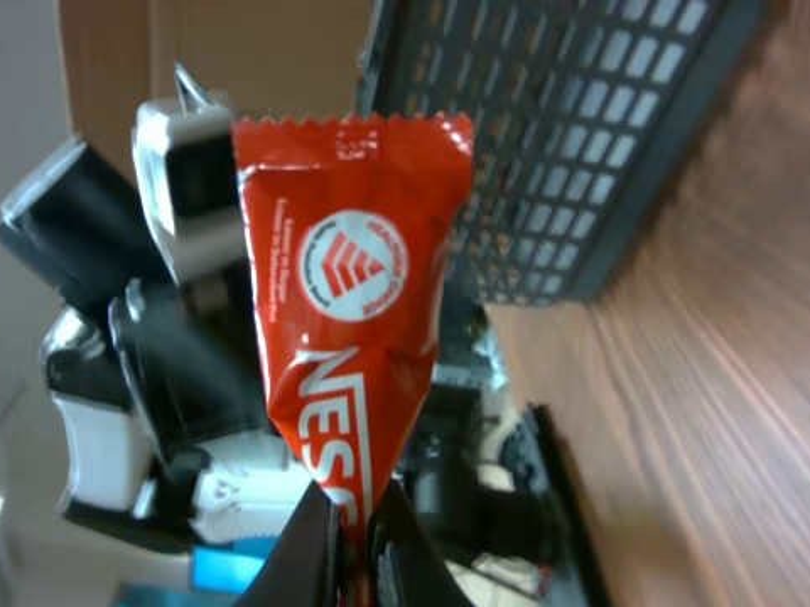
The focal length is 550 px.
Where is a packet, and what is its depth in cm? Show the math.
Pixel: (353, 184)
Edges: (352, 118), (366, 521)
Span in pixels = √((366 - 352)² + (521 - 118)²) = 403 px
Actual span ≈ 5.8 cm
Depth = focal length · actual span / span in pixels = 550 · 5.8 / 403 = 7.9 cm
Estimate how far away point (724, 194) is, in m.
0.394
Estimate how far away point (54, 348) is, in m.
0.321
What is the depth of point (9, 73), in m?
2.409
